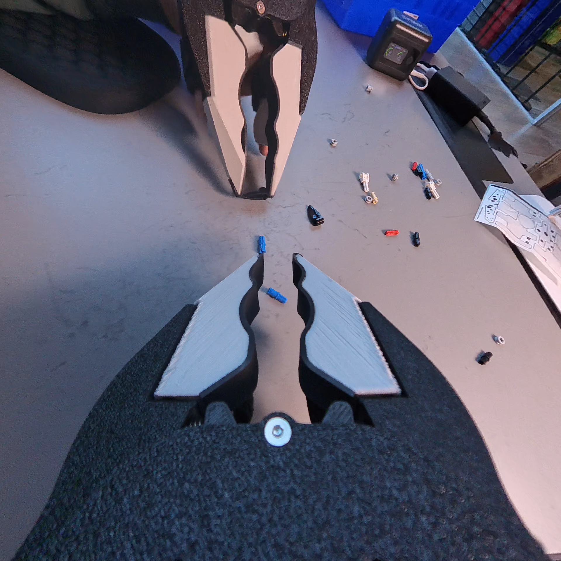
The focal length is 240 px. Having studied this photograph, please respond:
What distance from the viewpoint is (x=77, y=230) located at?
0.154 m

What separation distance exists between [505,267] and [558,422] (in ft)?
0.525

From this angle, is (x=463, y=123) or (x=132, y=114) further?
(x=463, y=123)

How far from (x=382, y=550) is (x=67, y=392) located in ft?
0.500

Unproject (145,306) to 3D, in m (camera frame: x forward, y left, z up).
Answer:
(0.148, 0.085, -0.016)

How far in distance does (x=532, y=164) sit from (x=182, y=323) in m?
3.451

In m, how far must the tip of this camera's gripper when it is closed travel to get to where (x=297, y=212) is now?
0.082

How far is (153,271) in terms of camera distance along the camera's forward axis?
0.158 meters

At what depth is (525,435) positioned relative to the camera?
0.194m

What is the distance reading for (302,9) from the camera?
0.159 meters

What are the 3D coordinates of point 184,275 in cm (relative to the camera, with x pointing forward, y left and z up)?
(16.4, 6.7, 0.4)

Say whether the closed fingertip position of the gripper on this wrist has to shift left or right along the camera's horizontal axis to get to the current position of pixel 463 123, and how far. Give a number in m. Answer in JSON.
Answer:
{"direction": "right", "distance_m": 0.320}

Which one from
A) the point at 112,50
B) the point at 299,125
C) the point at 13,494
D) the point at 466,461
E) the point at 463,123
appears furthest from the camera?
the point at 463,123

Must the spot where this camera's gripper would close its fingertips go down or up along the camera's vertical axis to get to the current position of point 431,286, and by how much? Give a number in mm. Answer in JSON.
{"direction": "down", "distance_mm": 21}

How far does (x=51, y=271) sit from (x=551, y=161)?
2.799m

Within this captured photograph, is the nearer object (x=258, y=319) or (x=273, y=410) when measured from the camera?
(x=273, y=410)

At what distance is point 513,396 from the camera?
206 millimetres

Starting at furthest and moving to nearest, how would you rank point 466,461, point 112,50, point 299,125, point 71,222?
point 299,125, point 112,50, point 71,222, point 466,461

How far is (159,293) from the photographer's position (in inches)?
6.06

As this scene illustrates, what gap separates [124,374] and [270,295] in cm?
11.5

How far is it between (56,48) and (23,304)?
20.5 centimetres

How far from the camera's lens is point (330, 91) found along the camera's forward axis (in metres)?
0.321

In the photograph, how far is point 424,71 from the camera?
43.3 centimetres

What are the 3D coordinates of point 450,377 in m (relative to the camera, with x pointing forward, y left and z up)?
(0.195, -0.141, -0.081)

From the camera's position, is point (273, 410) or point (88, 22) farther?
point (88, 22)

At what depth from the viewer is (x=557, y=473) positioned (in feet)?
0.617

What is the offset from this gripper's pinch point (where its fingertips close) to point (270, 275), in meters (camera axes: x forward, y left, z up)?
(0.031, 0.008, -0.011)
